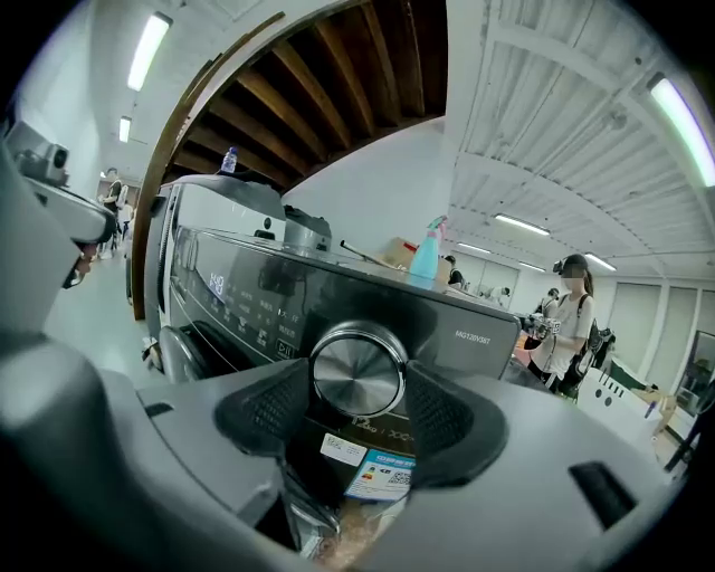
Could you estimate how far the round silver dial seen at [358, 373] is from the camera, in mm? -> That's 96 mm.
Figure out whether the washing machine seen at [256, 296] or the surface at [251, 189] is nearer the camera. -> The washing machine seen at [256, 296].
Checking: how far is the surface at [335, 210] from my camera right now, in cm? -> Roughly 166.6 cm from the viewpoint.
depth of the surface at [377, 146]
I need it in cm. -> 144.4 cm or so.
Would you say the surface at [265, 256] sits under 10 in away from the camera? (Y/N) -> Y
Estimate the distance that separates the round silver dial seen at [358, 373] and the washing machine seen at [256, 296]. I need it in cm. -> Just about 10.5 cm.
